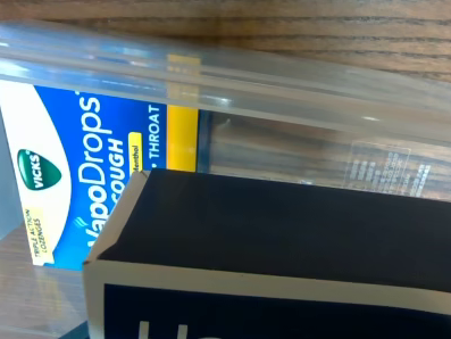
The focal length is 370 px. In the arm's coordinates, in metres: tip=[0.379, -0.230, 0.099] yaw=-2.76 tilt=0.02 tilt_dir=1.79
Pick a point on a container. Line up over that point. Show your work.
Container: at (320, 123)
Spot straight below the gripper: (280, 157)
Gap right in the picture: about 0.020 m
Gap up in the picture: about 0.019 m
Picture right, in the arm's axes = (cos(yaw), sin(yaw)) = (cos(-2.76), sin(-2.76)) = (-0.928, -0.372)
Picture up, in the arm's axes = (-sin(yaw), cos(yaw)) = (0.372, -0.928)
Move = gap right * picture right + gap up * picture up = 0.020 * (-0.928, -0.372) + 0.019 * (0.372, -0.928) = (-0.011, -0.025) m
New position = tip + move = (0.379, -0.230) + (-0.011, -0.025) = (0.368, -0.255) m
Length of the move = sqrt((-0.011)^2 + (-0.025)^2) = 0.027 m
Lined up before the move (within 0.02 m)? 0.027 >= 0.02, so no
